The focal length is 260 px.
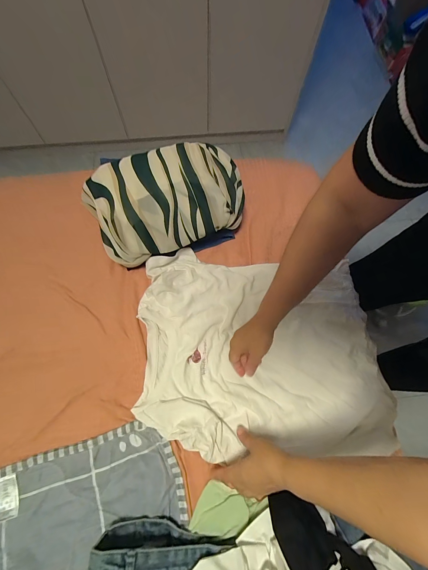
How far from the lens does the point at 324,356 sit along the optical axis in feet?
1.879

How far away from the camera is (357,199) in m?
0.303

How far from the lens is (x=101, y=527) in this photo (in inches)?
18.08

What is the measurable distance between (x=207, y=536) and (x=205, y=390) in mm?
236

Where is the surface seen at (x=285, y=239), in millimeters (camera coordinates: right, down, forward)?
(181, -117, 658)

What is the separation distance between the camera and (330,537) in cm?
38.5

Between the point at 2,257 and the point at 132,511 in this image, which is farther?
the point at 2,257

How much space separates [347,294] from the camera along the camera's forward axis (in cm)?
63.3

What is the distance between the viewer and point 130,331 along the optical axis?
1.949 ft

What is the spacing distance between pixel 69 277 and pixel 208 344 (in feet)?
1.233

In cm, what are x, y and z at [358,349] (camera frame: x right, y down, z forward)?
(32.7, 14.5, 58.5)

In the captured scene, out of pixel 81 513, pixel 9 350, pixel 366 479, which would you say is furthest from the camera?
pixel 9 350

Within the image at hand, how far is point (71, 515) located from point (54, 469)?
85 millimetres

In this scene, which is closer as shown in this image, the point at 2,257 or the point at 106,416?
the point at 106,416

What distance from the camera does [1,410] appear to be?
1.716 feet

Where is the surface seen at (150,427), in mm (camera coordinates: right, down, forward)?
(-123, 276, 499)

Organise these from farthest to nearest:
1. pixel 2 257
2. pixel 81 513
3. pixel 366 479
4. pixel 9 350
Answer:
1. pixel 2 257
2. pixel 9 350
3. pixel 81 513
4. pixel 366 479

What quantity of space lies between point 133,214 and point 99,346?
302mm

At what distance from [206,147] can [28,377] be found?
2.088 ft

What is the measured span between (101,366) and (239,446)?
0.326m

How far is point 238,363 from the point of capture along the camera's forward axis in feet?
1.577

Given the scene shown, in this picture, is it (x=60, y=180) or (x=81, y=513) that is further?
(x=60, y=180)

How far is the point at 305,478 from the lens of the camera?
1.088 ft
